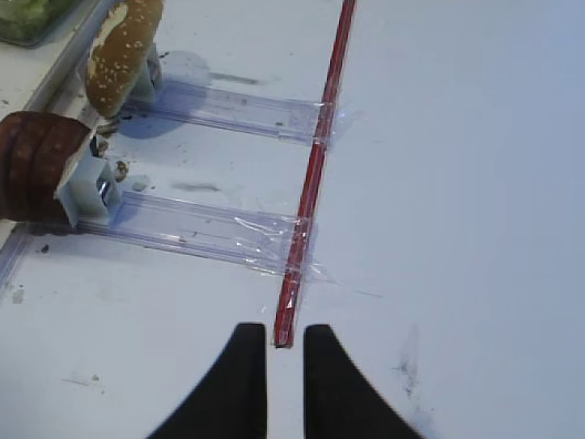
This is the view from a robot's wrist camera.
camera-to-pixel (309, 228) distance:
0.34 meters
further back: pixel (239, 353) or the thin red strip seen at (318, 150):
the thin red strip seen at (318, 150)
camera-nearest of pixel (149, 360) and pixel (238, 81):
pixel (149, 360)
pixel (330, 49) depth from viewpoint:
0.45 meters
viewer distance to pixel (565, 391):
0.29 meters
